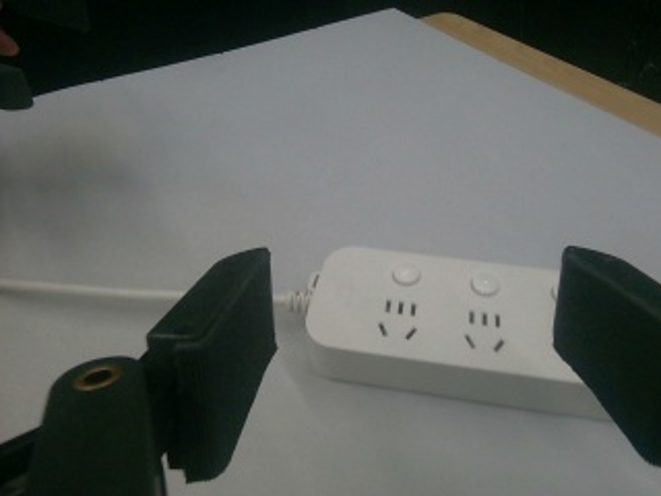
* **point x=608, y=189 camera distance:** 33 centimeters.
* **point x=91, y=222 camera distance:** 33 centimeters.
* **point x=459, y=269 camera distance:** 24 centimeters.
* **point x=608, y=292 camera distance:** 8 centimeters.
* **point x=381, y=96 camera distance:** 44 centimeters.
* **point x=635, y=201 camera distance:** 32 centimeters.
